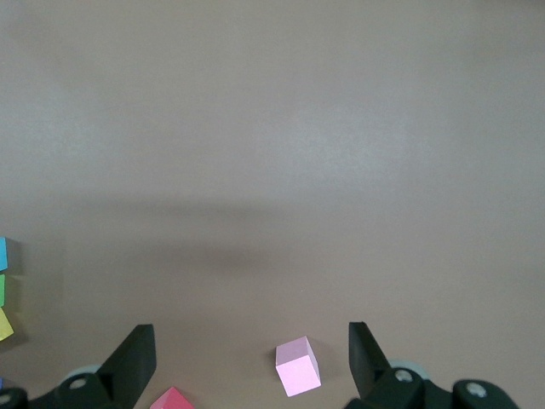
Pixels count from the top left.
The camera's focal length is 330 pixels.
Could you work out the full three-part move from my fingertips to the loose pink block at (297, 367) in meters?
Move 0.05 m to the right, 0.25 m down and 0.35 m forward.
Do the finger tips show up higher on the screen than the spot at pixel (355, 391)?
Yes.
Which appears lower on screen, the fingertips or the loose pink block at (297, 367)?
In the photo, the loose pink block at (297, 367) appears lower than the fingertips.
